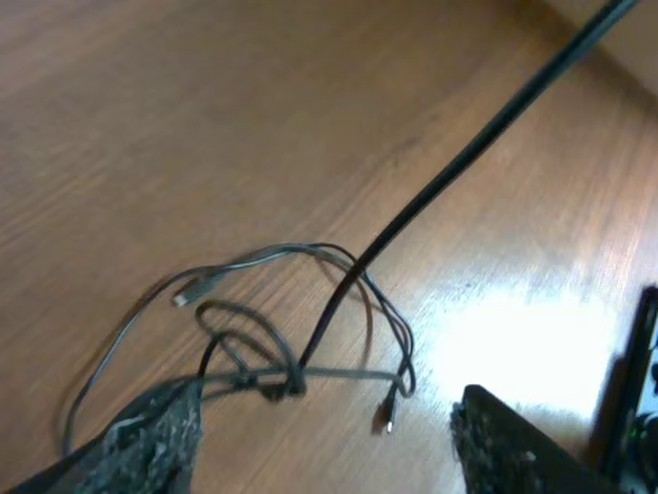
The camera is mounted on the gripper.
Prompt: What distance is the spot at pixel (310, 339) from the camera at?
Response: 36cm.

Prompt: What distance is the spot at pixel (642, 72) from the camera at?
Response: 68cm.

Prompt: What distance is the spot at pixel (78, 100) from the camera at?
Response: 38cm.

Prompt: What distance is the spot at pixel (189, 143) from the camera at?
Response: 39cm.

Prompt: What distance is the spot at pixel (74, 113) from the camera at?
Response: 37cm.

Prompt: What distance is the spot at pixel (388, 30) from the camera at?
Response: 54cm.

